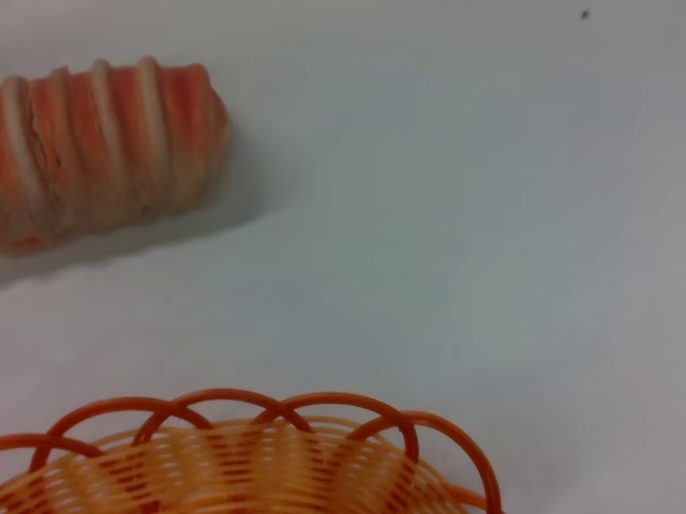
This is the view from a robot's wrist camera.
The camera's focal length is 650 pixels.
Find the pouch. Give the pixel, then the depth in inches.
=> This photo doesn't show any pouch.
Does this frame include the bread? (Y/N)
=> Y
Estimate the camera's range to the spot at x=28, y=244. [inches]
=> 9.5 inches
